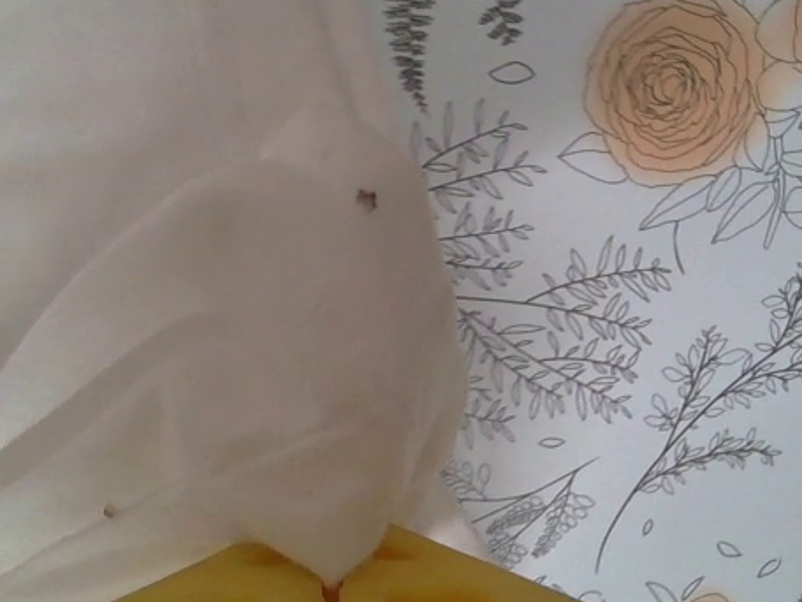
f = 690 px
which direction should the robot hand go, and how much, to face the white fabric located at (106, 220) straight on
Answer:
The offset is 4.6 cm left and 2.4 cm up.
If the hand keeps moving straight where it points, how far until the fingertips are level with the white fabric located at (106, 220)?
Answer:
The white fabric located at (106, 220): 6.7 cm.
